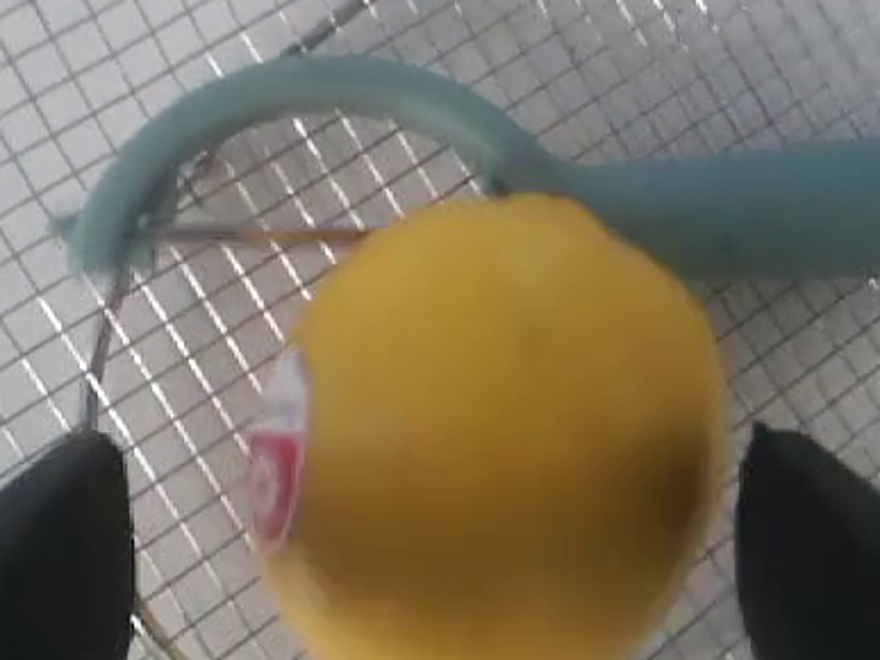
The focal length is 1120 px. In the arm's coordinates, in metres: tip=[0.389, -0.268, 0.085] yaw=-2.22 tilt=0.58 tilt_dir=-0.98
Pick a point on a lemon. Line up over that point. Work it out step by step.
Lemon: pixel (478, 599)
Where the gripper would land: (437, 511)
Gap right in the picture ≈ 0.002 m
Gap up in the picture ≈ -0.007 m
Picture right, in the arm's axes = (cos(yaw), sin(yaw)) = (cos(-2.22), sin(-2.22)) = (-0.605, -0.797)
Picture up, in the arm's axes = (-sin(yaw), cos(yaw)) = (0.797, -0.605)
Move = gap right * picture right + gap up * picture up = 0.002 * (-0.605, -0.797) + (-0.007) * (0.797, -0.605) = (-0.007, 0.003) m
Goal = tip + move = (0.389, -0.268) + (-0.007, 0.003) = (0.382, -0.265) m
Length of the move = sqrt((-0.007)^2 + 0.003^2) = 0.008 m
Lined up before moving (within 0.02 m)? 0.008 < 0.02, so yes
